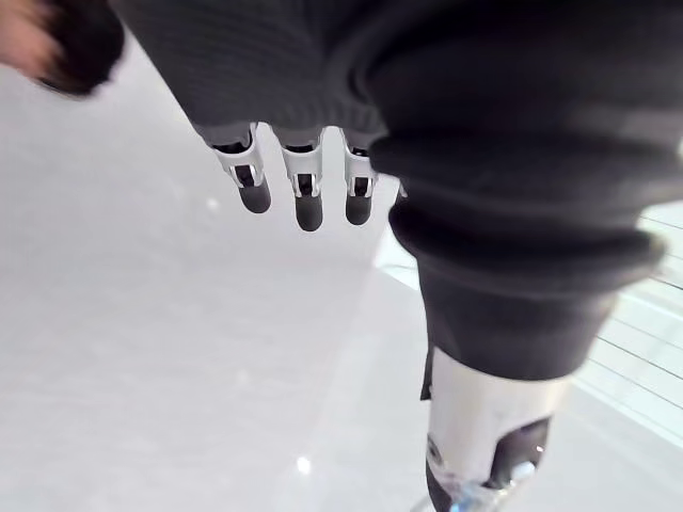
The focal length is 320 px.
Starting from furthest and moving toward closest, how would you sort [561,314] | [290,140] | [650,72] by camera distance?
[290,140] → [561,314] → [650,72]

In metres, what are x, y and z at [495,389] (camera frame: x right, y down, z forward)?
(0.030, 0.025, 0.065)

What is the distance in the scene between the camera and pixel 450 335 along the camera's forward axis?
0.070 metres

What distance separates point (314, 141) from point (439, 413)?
120 millimetres

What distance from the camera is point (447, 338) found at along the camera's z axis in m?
0.071

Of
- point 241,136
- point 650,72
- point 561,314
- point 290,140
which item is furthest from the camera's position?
point 290,140

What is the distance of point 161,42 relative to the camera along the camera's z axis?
0.197ft

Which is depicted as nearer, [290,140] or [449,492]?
[449,492]

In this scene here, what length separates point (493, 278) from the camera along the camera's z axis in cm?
6.0

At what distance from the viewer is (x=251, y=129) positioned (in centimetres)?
11.8

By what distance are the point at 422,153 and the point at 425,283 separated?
3.1 cm

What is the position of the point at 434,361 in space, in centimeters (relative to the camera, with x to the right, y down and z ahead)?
(2.0, 2.2, 7.7)

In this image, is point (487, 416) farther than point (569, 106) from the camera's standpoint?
Yes

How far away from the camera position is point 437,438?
0.094 m

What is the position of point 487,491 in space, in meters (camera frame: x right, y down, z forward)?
(0.032, 0.052, 0.075)

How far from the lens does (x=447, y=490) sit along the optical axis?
0.357ft

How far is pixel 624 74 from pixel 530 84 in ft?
0.037

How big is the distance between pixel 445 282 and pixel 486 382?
0.073 feet

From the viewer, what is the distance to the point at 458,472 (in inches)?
4.03

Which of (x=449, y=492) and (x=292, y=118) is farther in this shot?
(x=449, y=492)

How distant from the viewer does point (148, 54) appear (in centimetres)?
6.7
